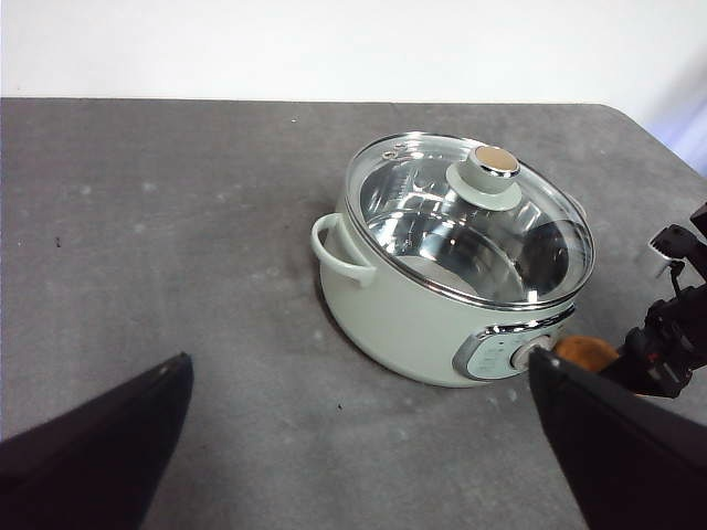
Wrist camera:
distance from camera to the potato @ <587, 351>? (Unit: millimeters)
It's about 500 millimeters away.
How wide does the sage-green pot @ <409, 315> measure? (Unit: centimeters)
About 21.5 centimeters.
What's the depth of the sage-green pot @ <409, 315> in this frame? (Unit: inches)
I'd estimate 15.8 inches.
